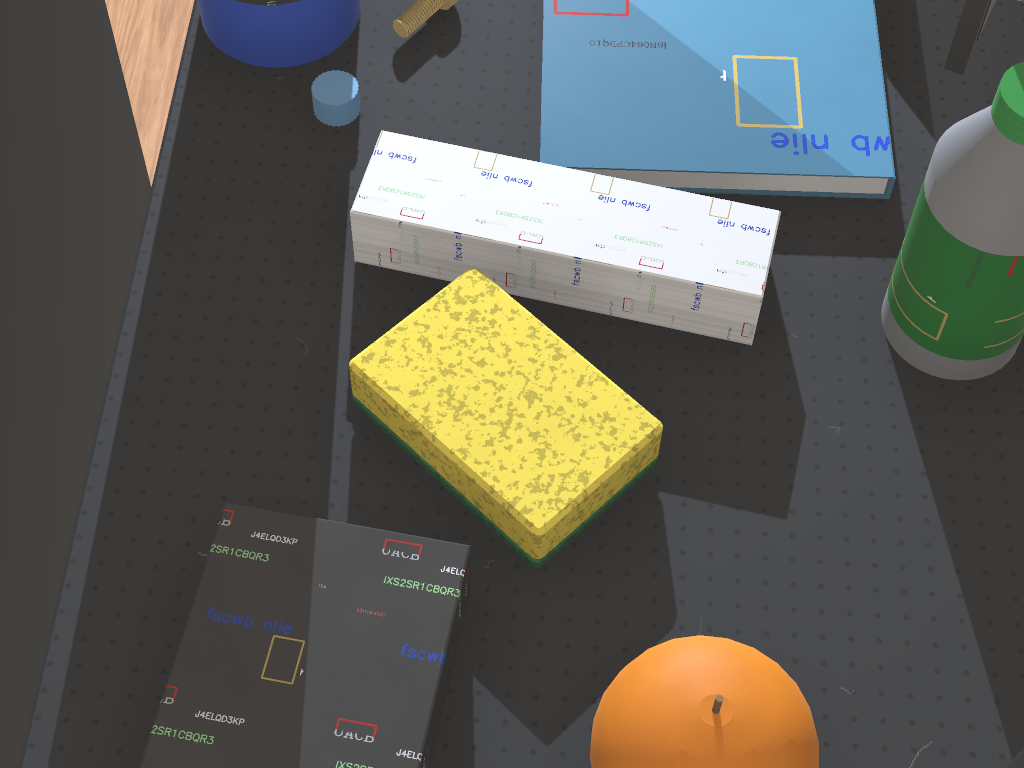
[request] Which has the lower depth value, the sponge at 505,415 or the bolt at 419,15? Answer in a sentence.
[reply] Pretty sure it's the sponge.
[request] What's the range from the camera to the box at 565,236? Tell me briefly.
[reply] Roughly 714 millimetres from the viewpoint.
[request] What is the distance between the camera and the spot at 569,599? Answer in a sentence.
[reply] It's about 664 millimetres away.
[request] The cap at 336,98 closer than 1800 millimetres to the lens?
[reply] yes
[request] Which one is less deep in the scene, the spot at 728,95 or the spot at 1003,290? Answer in a sentence.
[reply] It looks like the spot at 1003,290 is nearer.
[request] What's nearer the camera in this picture, the spot at 339,675 or the spot at 631,218? Tell me briefly.
[reply] Should be the spot at 339,675.
[request] 300 millimetres: is the spot at 711,664 farther than that from the camera?
[reply] yes
[request] What distance separates the spot at 322,712 from the camera? Answer in a sentence.
[reply] The depth is 597 millimetres.
